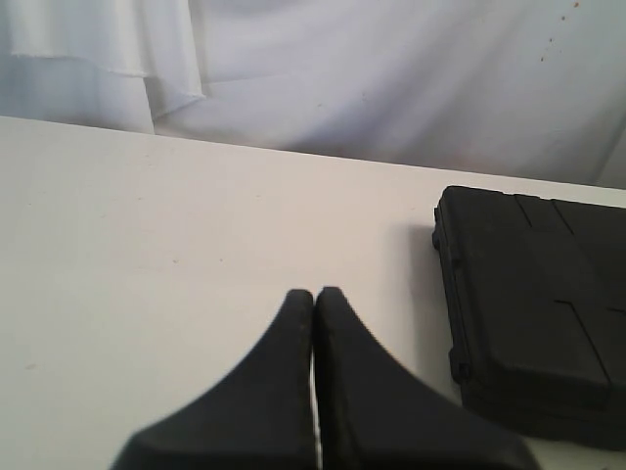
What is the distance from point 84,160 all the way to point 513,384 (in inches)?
21.79

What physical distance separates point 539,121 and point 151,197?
0.657 m

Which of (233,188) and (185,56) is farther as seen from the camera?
(185,56)

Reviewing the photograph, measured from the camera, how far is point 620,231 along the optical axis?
454mm

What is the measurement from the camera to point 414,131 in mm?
852

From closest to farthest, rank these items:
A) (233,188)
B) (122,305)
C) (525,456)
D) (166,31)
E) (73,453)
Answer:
(525,456), (73,453), (122,305), (233,188), (166,31)

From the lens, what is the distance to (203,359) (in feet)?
1.158

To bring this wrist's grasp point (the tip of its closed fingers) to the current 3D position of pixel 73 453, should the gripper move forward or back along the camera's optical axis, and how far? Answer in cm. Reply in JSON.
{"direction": "forward", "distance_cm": 16.6}

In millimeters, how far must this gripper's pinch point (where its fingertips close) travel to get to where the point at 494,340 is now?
233

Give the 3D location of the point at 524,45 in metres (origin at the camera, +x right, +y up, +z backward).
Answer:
(0.342, 0.268, -0.778)

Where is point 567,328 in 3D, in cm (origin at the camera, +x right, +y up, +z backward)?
(17.4, -7.8, -33.0)

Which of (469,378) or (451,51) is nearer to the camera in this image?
(469,378)

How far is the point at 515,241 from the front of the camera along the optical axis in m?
0.424

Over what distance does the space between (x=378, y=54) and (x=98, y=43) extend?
0.439 m

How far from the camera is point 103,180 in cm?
57.9

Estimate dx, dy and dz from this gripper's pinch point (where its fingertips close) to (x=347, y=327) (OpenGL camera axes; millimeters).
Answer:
(6, 9, 25)

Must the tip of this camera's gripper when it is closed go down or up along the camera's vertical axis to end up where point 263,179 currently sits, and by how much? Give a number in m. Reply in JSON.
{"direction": "up", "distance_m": 0.075}

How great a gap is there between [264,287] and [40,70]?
60.2cm

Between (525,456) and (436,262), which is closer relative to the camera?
(525,456)

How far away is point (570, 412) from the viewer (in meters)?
0.300

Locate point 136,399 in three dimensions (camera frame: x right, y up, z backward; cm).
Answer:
(-11.5, -12.3, -32.1)

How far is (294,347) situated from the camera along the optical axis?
0.282ft

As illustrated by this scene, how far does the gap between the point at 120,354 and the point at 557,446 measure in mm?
304

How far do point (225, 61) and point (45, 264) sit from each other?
19.42 inches

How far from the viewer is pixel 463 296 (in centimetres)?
37.3

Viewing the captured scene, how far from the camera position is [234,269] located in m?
0.448

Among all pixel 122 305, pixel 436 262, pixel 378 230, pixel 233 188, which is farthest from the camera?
pixel 233 188
